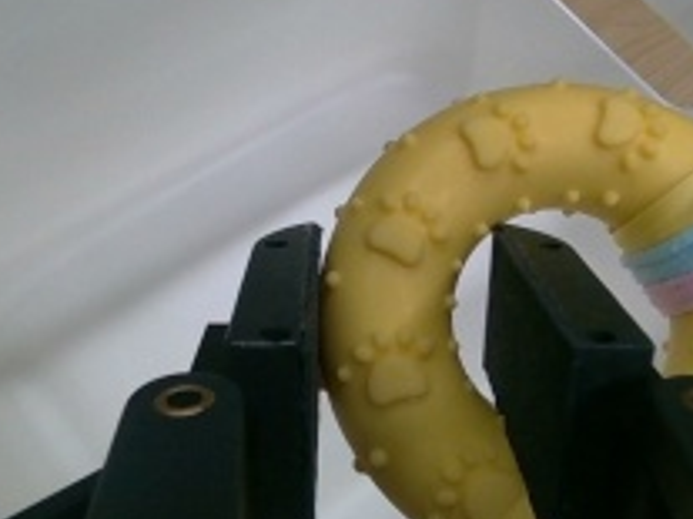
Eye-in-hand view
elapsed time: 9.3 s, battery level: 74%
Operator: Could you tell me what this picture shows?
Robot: A black gripper has its jaws on either side of a yellow, bumpy ring above the inside of a white container.
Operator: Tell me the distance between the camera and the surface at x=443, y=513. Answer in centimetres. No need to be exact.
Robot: 9 centimeters
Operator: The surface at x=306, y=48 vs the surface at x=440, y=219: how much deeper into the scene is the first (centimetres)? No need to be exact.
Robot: 22 centimeters
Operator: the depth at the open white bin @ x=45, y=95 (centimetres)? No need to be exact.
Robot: 23 centimeters
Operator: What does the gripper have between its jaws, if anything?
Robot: It has a yellow ring with raised paw prints between its jaws.
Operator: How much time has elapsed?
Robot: 9.3 s
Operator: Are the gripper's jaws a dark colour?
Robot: Yes, the jaws are black.
